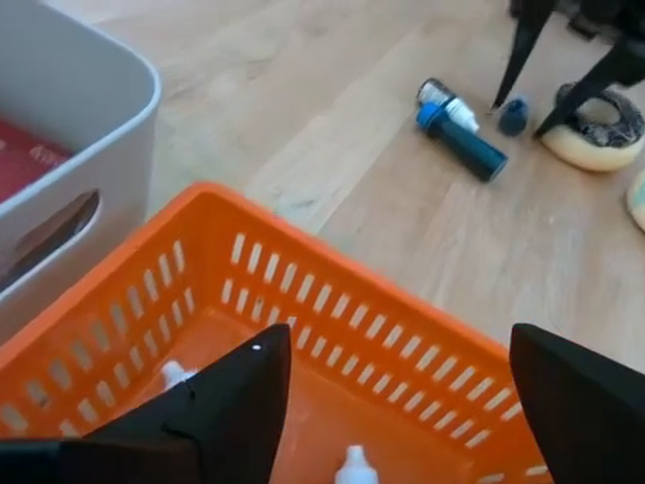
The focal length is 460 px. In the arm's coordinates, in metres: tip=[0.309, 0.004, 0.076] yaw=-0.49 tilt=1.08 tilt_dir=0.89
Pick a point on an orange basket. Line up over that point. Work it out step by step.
Orange basket: pixel (402, 382)
Spot straight below the gripper: (312, 446)
Offset right in the picture: about 0.028 m
Offset up in the picture: about 0.020 m
Picture right, in the arm's axes = (cos(yaw), sin(yaw)) = (cos(-0.49), sin(-0.49)) = (0.882, -0.471)
Picture up, in the arm's axes = (-sin(yaw), cos(yaw)) = (0.471, 0.882)
Move = offset right * picture right + offset up * picture up = 0.028 * (0.882, -0.471) + 0.020 * (0.471, 0.882) = (0.034, 0.004) m
Goal = tip + move = (0.309, 0.004) + (0.034, 0.004) = (0.343, 0.008) m
Length of the move = sqrt(0.034^2 + 0.004^2) = 0.034 m
Lined up before the move (within 0.02 m)? 0.034 >= 0.02, so no
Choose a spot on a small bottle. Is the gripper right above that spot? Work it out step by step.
Small bottle: pixel (436, 94)
Spot straight below the gripper: (312, 446)
Offset right in the picture: about 0.064 m
Offset up in the picture: about 0.230 m
Picture right, in the arm's axes = (cos(yaw), sin(yaw)) = (cos(-0.49), sin(-0.49)) = (0.882, -0.471)
Picture up, in the arm's axes = (-sin(yaw), cos(yaw)) = (0.471, 0.882)
Move = offset right * picture right + offset up * picture up = 0.064 * (0.882, -0.471) + 0.230 * (0.471, 0.882) = (0.165, 0.173) m
Goal = tip + move = (0.309, 0.004) + (0.165, 0.173) = (0.474, 0.177) m
Length of the move = sqrt(0.165^2 + 0.173^2) = 0.239 m
Lined up (within 0.02 m)? 0.239 >= 0.02, so no
